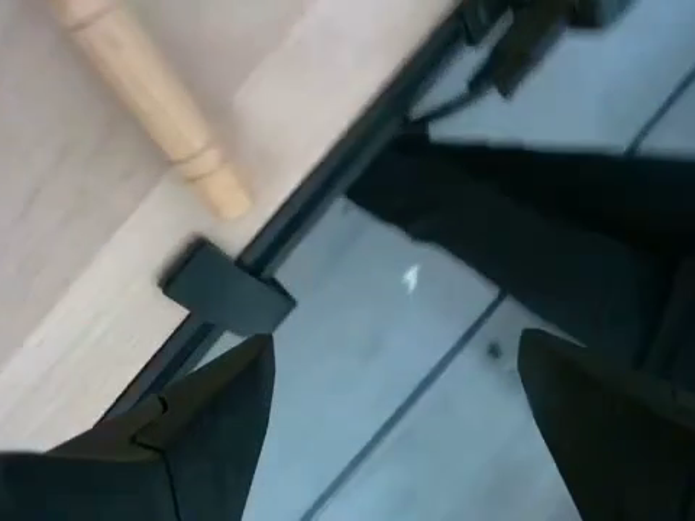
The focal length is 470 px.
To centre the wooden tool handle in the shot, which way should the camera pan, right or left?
left
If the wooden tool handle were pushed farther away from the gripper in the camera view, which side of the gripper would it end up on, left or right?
left
